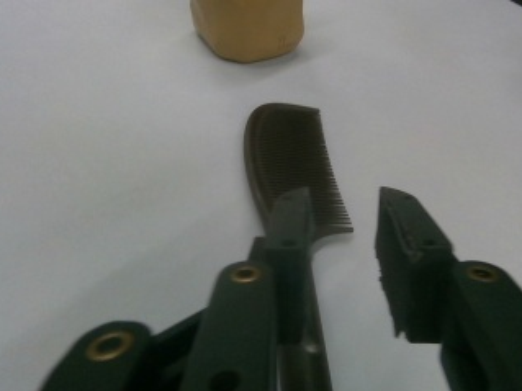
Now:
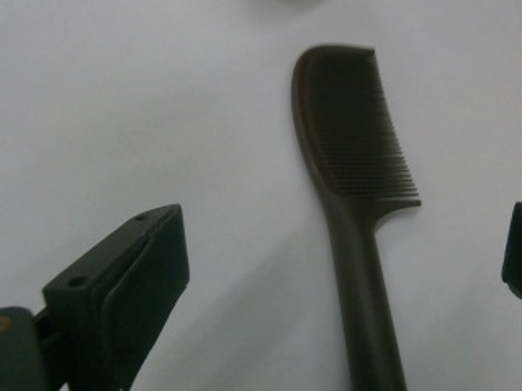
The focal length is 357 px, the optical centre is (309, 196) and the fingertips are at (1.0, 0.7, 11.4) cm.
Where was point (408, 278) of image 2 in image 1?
[341, 296]
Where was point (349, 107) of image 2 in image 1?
[294, 151]
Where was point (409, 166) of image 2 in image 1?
[344, 200]
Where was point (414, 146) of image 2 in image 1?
[350, 186]
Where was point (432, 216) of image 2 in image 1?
[364, 243]
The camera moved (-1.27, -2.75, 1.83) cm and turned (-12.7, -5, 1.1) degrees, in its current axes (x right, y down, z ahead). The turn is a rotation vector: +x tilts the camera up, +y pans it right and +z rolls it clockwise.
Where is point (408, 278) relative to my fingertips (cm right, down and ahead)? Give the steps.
In image 1: (341, 296)
Lens distortion: small
Without the rotation = (341, 296) rotated by (12.7, 5, -1.1) degrees = (372, 214)
Parallax in y = 214 - 278 = -64 px
Pixels from centre = 214 - 196 = 18 px
Depth = (focal length * move down - pixels from centre * move ahead) / parallax = (357 * (-2.75) - 18 * 1.83) / (-64) = (-981.75 - 32.94) / (-64) = -1014.69 / (-64) = 15.9 cm
Right of the camera = (x - centre x) * depth / focal length = (408 - 309) * 15.9 / 357 = 4.4 cm
Down from the camera = (y - centre y) * depth / focal length = (278 - 196) * 15.9 / 357 = 3.7 cm
Offset = (right, down, depth) - fingertips = (4.4, 3.7, 15.9) - (1.0, 0.7, 11.4) = (3.4, 3.0, 4.5) cm
Between the fingers? no
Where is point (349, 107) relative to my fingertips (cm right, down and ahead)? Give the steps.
In image 1: (294, 151)
Lens distortion: small
Without the rotation = (294, 151) rotated by (12.7, 5, -1.1) degrees = (324, 67)
Parallax in y = 67 - 107 = -40 px
Pixels from centre = 67 - 196 = -129 px
Depth = (focal length * move down - pixels from centre * move ahead) / parallax = (357 * (-2.75) - (-129) * 1.83) / (-40) = (-981.75 - (-236.07)) / (-40) = -745.68 / (-40) = 18.6 cm
Right of the camera = (x - centre x) * depth / focal length = (349 - 309) * 18.6 / 357 = 2.1 cm
Down from the camera = (y - centre y) * depth / focal length = (107 - 196) * 18.6 / 357 = -4.6 cm
Offset = (right, down, depth) - fingertips = (2.1, -4.6, 18.6) - (1.0, 0.7, 11.4) = (1.1, -5.3, 7.2) cm
Between the fingers? no
